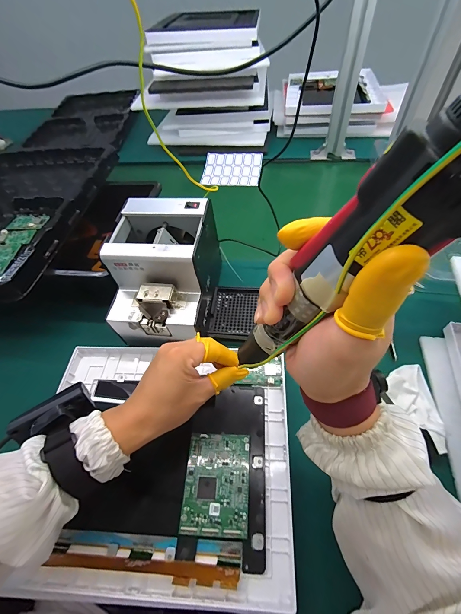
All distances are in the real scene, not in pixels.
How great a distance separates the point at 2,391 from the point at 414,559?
2.331ft

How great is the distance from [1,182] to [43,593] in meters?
0.744

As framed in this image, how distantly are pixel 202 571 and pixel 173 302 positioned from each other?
28.2 cm

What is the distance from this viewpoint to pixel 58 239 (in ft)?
1.505

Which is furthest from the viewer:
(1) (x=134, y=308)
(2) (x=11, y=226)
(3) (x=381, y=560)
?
(2) (x=11, y=226)

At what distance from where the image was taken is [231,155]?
746mm

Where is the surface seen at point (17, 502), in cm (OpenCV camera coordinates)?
(-15.7, 14.5, 21.1)

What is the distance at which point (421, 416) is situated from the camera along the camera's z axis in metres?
0.333

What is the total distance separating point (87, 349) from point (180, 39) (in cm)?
70.6

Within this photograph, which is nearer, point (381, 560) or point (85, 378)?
point (381, 560)

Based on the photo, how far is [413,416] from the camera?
335 mm

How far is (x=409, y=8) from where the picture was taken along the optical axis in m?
0.569

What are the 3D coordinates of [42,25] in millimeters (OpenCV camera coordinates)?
(-722, -1086, 1077)

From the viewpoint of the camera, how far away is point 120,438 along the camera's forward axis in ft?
0.830

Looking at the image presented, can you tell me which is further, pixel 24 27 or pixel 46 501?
pixel 24 27

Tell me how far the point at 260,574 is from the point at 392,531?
6.14 inches

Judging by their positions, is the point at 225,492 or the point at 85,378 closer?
the point at 225,492

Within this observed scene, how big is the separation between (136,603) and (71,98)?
1451mm

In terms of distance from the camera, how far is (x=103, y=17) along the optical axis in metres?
1.283

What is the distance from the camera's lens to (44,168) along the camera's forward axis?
670 mm

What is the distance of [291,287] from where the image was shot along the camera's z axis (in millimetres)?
169

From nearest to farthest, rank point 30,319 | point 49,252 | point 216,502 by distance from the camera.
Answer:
point 216,502 → point 49,252 → point 30,319

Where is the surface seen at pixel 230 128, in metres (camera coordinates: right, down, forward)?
(0.001, -0.488, 0.753)
